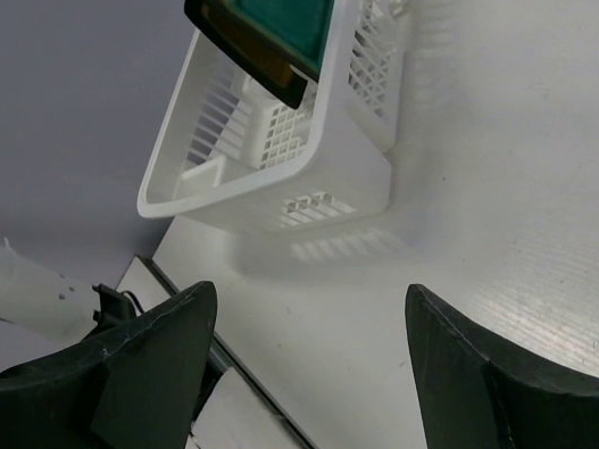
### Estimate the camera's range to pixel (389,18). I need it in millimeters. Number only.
518

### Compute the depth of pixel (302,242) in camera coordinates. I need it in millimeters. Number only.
536

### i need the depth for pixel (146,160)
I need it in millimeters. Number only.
807

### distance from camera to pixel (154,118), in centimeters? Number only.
79.3

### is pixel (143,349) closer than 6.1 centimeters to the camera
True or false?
False.

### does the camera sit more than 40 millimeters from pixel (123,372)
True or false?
True.

